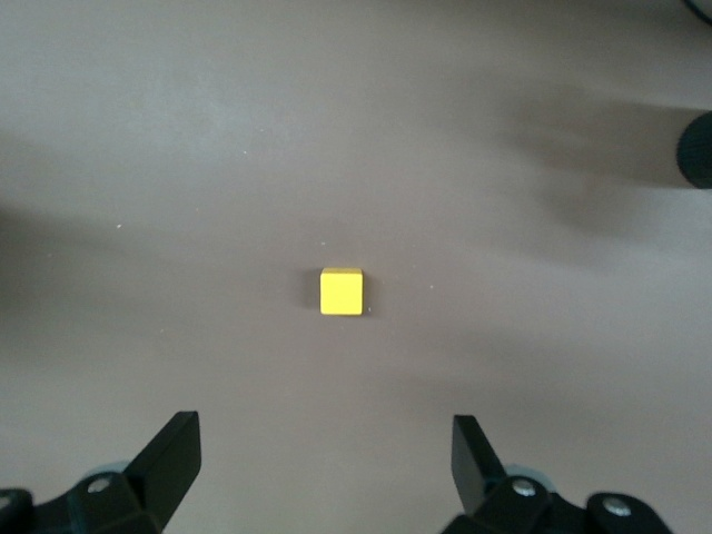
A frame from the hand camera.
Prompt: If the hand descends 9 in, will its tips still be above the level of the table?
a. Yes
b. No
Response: a.

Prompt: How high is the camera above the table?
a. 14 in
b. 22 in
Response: b.

